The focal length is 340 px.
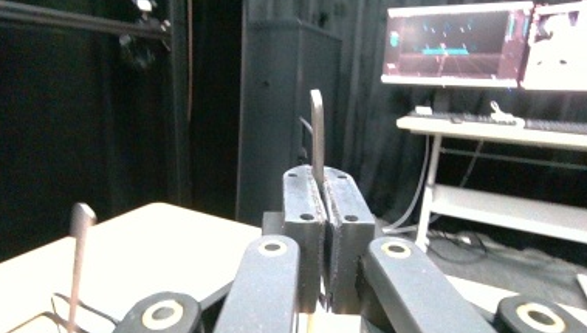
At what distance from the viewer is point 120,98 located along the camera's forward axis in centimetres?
135.9

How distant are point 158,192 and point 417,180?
4.649 ft

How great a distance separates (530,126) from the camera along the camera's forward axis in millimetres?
1322

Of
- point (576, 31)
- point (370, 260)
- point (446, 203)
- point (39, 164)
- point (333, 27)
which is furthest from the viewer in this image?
point (333, 27)

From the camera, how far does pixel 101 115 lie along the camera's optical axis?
130.3cm

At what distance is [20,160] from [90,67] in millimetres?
409

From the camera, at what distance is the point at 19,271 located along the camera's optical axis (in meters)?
0.47

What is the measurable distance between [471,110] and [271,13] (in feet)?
4.55

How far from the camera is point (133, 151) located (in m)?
1.45

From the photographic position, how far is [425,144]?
191.7cm

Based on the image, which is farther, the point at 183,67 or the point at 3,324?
the point at 183,67

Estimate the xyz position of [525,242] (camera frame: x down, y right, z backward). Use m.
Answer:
(0.412, 1.259, -1.835)

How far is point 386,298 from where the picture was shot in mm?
63

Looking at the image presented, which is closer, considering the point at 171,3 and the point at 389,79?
the point at 171,3

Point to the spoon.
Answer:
(316, 138)

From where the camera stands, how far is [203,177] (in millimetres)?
1639

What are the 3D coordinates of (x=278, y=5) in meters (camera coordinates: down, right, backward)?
(-1.061, -0.103, -2.225)

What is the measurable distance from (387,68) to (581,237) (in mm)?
1139
